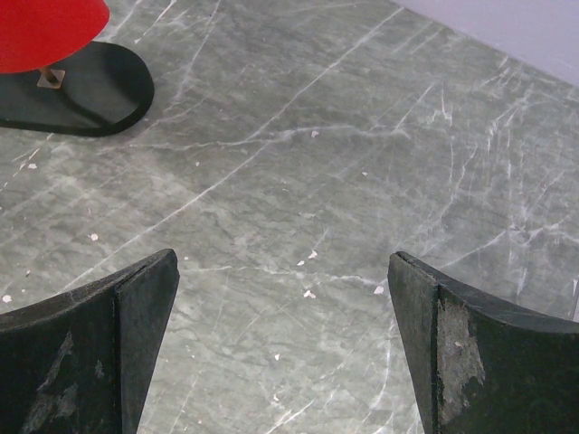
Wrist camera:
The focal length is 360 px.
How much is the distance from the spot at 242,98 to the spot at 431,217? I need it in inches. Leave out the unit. 10.4
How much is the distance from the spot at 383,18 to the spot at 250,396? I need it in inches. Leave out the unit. 19.8
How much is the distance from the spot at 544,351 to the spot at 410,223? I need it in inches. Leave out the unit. 13.7
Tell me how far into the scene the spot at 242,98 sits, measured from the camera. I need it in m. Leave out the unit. 0.434
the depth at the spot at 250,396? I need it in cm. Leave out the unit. 32.8
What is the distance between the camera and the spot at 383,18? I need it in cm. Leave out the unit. 49.5
